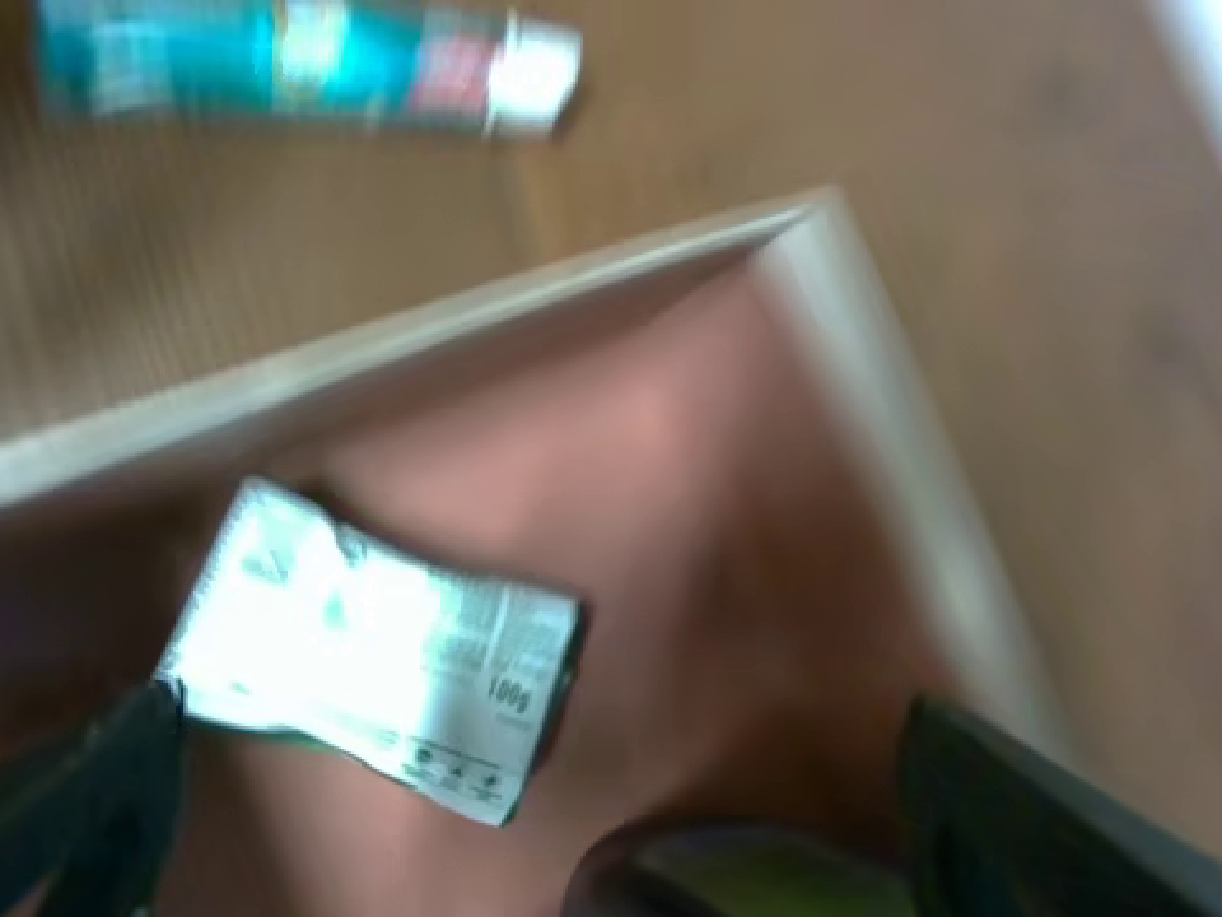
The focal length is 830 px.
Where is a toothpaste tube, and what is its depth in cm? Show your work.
Location: (263, 59)
Endpoints: (42, 49), (576, 74)
Apparent size = √((576 − 42)² + (74 − 49)²) = 535 px
Real size ≈ 14.4 cm
Distance = focal length × real size / apparent size = 830 × 14.4 / 535 = 22.3 cm
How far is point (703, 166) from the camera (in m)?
0.28
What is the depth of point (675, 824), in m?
0.23
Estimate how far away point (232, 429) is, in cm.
14.8
